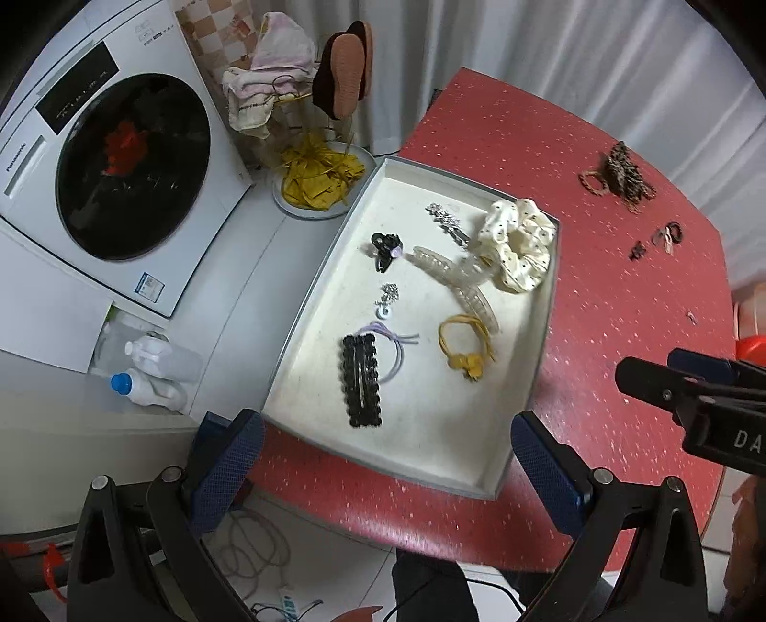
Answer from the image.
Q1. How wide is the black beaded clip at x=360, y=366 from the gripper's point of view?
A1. about 0.030 meters

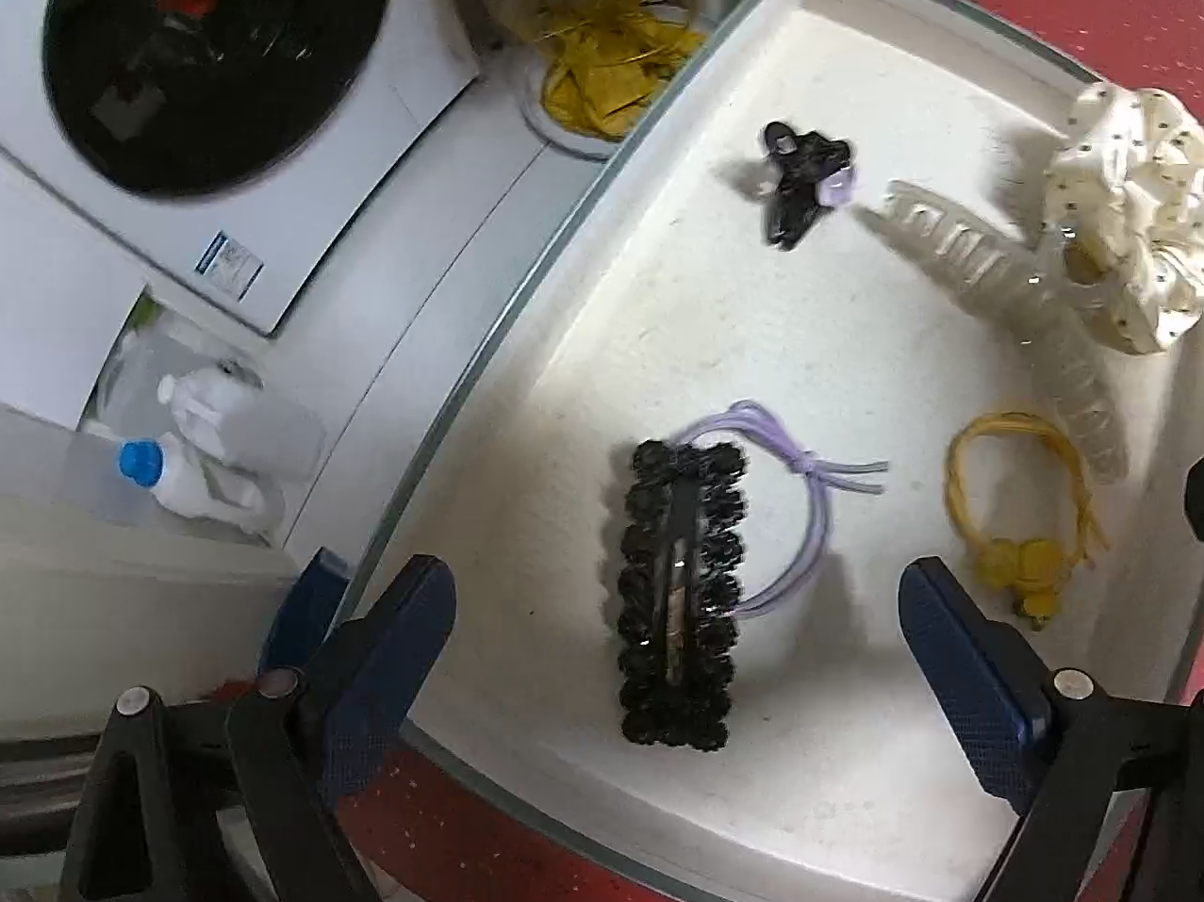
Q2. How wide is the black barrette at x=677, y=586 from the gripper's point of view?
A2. about 0.029 meters

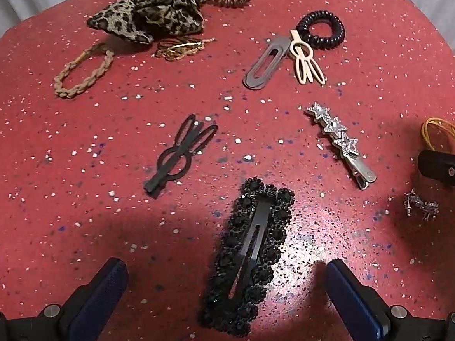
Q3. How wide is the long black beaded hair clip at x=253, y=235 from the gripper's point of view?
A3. about 0.027 meters

